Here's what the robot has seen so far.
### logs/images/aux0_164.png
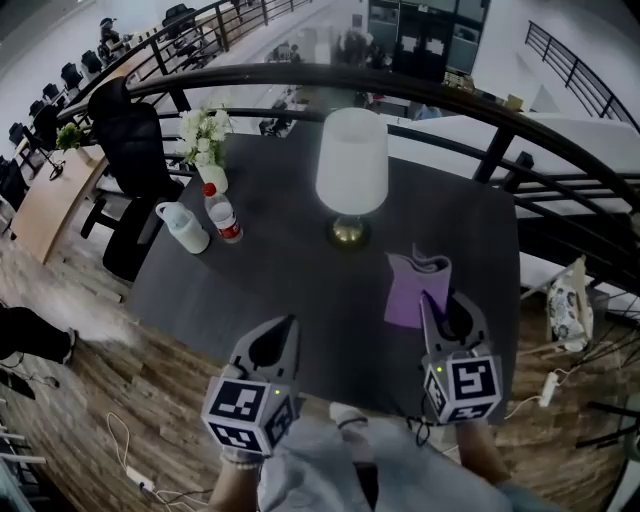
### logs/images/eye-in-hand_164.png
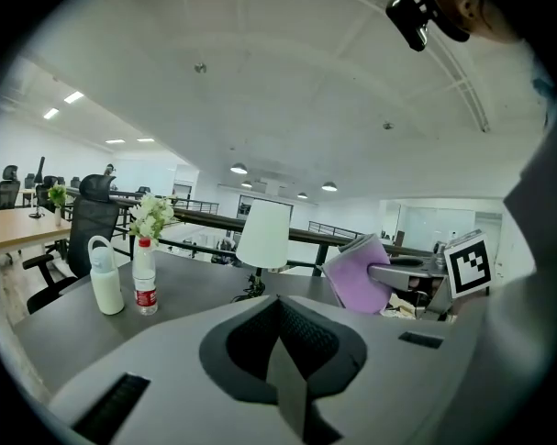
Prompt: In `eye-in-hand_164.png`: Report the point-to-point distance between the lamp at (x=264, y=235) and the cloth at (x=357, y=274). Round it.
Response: ~23 cm.

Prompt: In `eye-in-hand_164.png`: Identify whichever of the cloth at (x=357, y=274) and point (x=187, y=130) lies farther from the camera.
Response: Point (x=187, y=130).

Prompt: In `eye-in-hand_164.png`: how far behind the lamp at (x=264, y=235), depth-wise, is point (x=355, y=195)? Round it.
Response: ~447 cm.

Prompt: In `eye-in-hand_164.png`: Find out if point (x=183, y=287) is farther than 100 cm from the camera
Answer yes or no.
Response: No.

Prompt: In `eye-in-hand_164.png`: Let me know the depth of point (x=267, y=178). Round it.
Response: ~660 cm.

